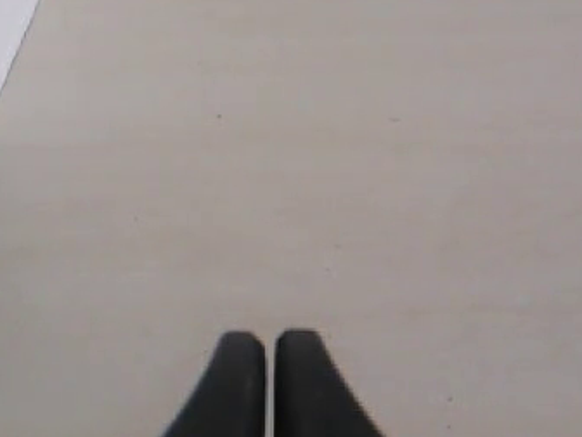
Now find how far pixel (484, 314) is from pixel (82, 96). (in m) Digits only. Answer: 0.277
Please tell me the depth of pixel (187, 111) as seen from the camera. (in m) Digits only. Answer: 0.500
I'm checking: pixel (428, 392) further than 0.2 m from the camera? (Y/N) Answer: Y
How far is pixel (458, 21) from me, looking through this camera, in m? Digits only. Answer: 0.590
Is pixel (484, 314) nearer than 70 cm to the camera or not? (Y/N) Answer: Y
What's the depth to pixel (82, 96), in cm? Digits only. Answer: 51.3
